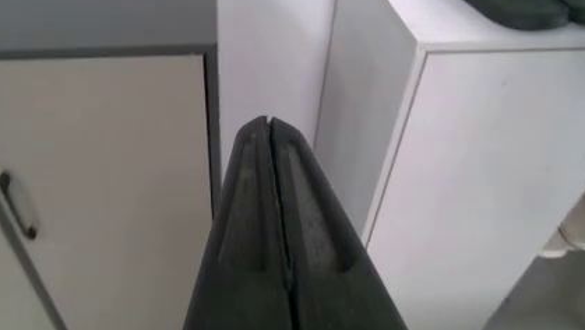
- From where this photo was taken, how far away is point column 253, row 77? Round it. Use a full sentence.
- Relative to the camera, point column 253, row 77 sits at a depth of 72 centimeters.
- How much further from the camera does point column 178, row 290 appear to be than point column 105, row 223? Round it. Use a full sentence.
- The range offset of point column 178, row 290 beyond point column 105, row 223 is 11 centimeters.
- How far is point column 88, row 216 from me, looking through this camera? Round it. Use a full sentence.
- In this image, the depth of point column 88, row 216 is roughly 49 centimeters.
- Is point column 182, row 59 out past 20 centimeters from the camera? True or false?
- true
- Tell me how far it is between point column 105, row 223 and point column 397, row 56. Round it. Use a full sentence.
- The vector from point column 105, row 223 to point column 397, row 56 has a length of 35 centimeters.
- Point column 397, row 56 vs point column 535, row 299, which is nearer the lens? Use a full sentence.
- In the depth comparison of point column 397, row 56 and point column 535, row 299, the closer one is point column 397, row 56.
